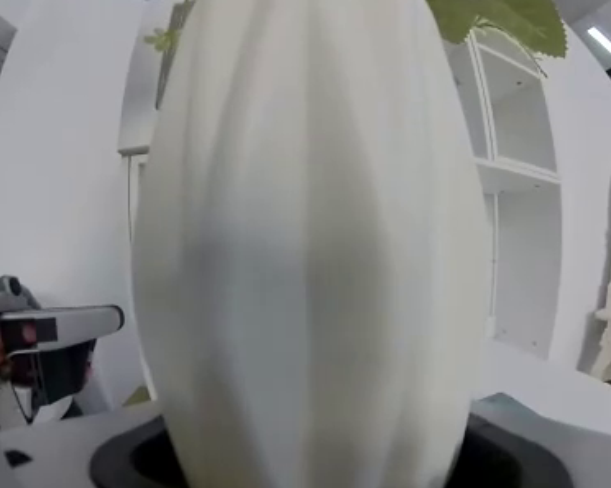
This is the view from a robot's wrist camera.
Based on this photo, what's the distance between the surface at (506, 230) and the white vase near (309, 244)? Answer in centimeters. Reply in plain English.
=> Approximately 94.6 centimeters.
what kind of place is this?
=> It's an indoor room with white walls and white shelving.
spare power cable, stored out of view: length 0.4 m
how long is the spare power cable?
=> The spare power cable is 0.4 m long.
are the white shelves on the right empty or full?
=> Look empty
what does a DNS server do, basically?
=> Turns domain names into IP addresses
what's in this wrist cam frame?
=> A close-up of a large white ribbed object, likely a vase, filling the middle of the view, with green leaves near the top, white shelving behind on the right and some grey and black equipment at the left.
